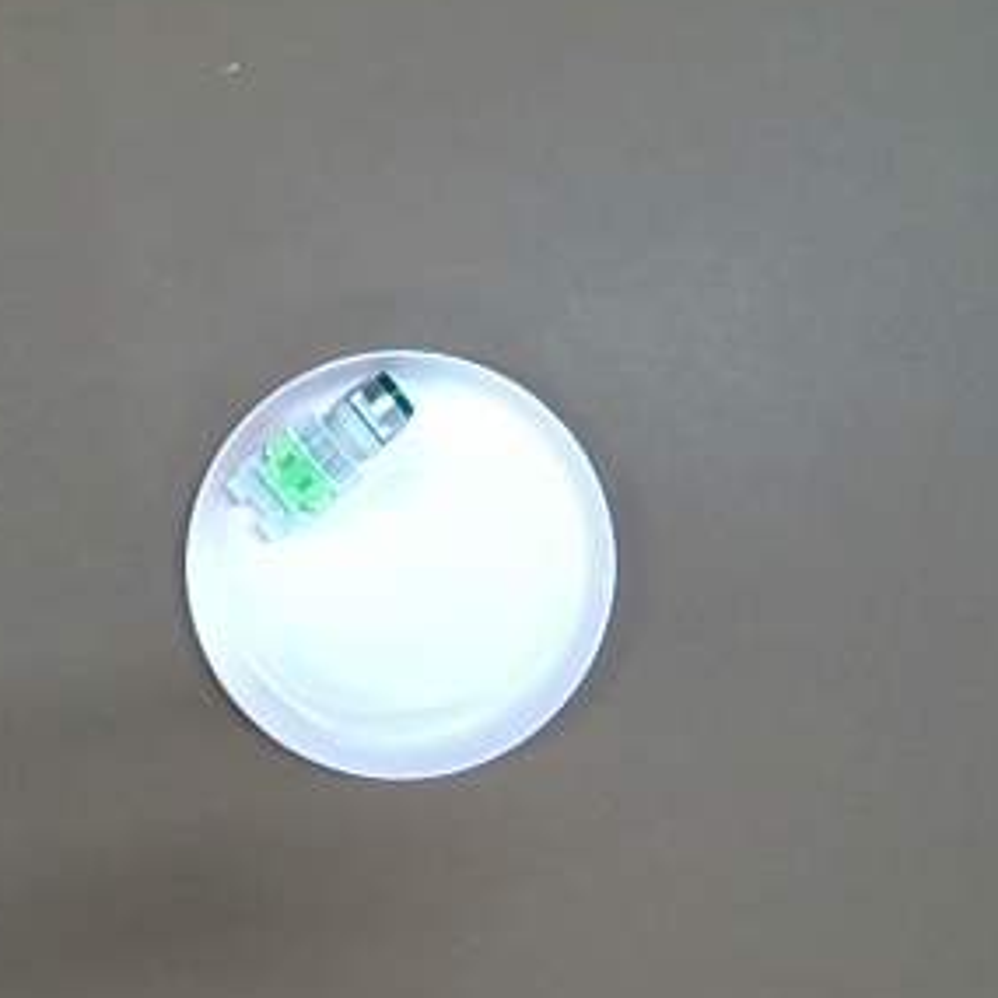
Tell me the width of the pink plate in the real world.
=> around 187 millimetres
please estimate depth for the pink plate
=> around 604 millimetres
